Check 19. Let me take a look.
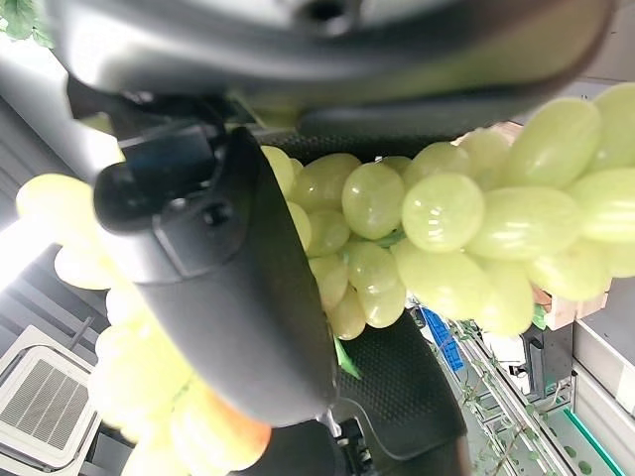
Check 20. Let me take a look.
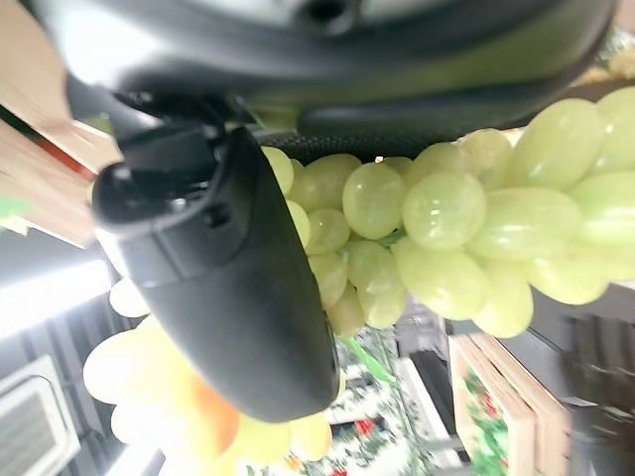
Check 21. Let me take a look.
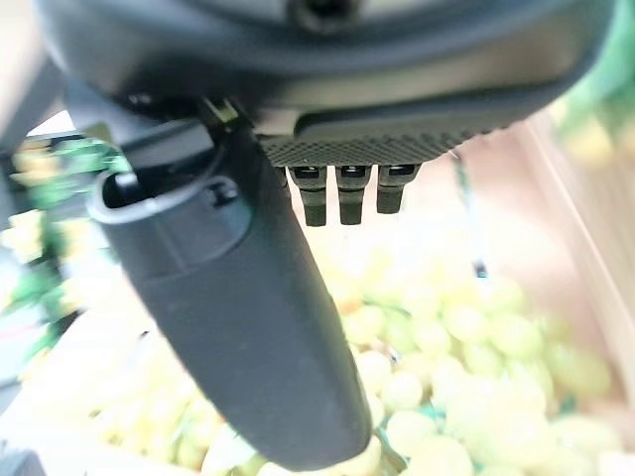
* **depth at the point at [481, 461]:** 13.5 cm
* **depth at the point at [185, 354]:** 6.3 cm
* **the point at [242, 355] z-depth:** 6.4 cm
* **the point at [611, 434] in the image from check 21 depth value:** 14.9 cm
